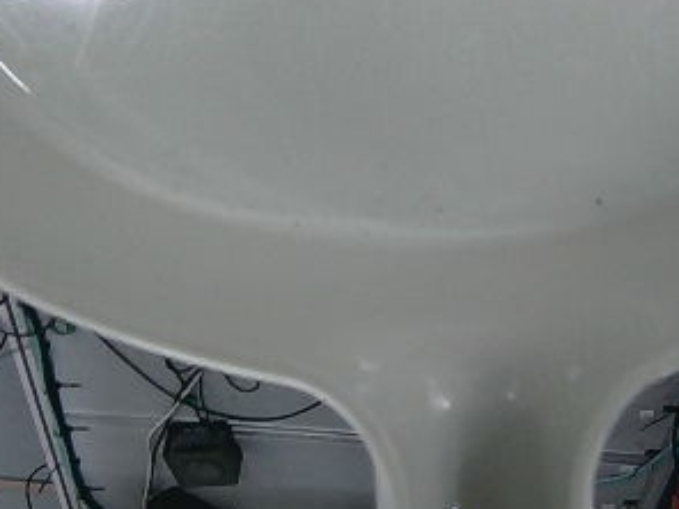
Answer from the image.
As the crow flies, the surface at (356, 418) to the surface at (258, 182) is 6.6 cm.
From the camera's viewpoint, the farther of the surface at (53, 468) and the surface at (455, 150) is the surface at (53, 468).
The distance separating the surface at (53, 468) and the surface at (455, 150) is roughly 200.0 cm.
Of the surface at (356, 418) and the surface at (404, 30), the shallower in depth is the surface at (356, 418).
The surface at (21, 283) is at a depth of 16.1 cm.
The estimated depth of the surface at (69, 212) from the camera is 18.4 cm.
